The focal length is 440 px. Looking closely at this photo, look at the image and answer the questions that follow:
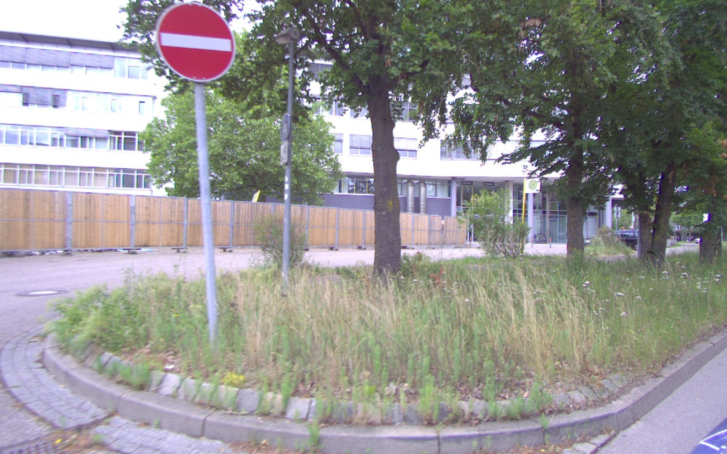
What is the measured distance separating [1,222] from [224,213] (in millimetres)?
7510

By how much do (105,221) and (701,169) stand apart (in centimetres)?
1787

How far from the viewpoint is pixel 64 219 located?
15.1 metres

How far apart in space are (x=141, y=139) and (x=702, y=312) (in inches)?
1134

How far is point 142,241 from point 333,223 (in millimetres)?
9366

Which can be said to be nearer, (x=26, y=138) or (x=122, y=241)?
(x=122, y=241)

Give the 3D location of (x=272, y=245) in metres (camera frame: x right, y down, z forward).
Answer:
(-2.33, 0.47, 11.24)

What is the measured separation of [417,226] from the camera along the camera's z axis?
27583 millimetres

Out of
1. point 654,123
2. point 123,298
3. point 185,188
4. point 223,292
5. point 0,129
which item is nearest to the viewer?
point 123,298

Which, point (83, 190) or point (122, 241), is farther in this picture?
point (83, 190)

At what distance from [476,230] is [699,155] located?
350 inches

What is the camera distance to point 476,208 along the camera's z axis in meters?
18.8

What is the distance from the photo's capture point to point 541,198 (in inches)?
2331

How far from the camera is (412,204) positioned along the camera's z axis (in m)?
43.6

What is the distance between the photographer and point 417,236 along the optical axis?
27572 mm

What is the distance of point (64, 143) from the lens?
41238mm

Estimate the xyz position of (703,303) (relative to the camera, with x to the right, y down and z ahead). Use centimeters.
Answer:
(547, 118, 702)

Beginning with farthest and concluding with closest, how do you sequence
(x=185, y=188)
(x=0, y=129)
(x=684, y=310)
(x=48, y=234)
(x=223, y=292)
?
(x=0, y=129) → (x=185, y=188) → (x=48, y=234) → (x=684, y=310) → (x=223, y=292)

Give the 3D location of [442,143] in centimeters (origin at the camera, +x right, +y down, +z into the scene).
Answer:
(268, -271, 1475)

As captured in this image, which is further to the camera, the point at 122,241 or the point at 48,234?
the point at 122,241

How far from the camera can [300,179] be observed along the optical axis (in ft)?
102

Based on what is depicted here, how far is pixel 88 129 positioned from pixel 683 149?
46422 millimetres

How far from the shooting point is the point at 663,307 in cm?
687
